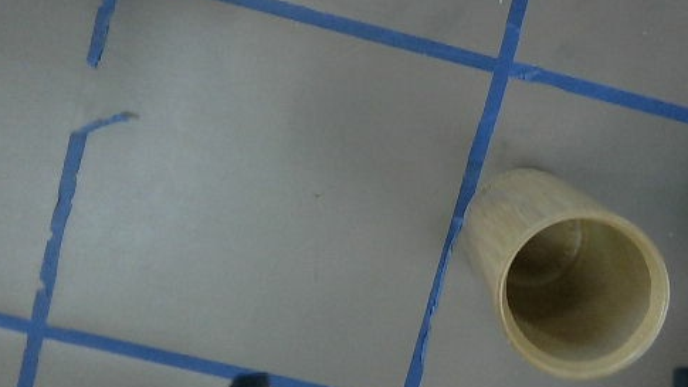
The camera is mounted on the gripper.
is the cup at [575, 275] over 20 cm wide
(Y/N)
N
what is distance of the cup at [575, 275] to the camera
~40.4 cm
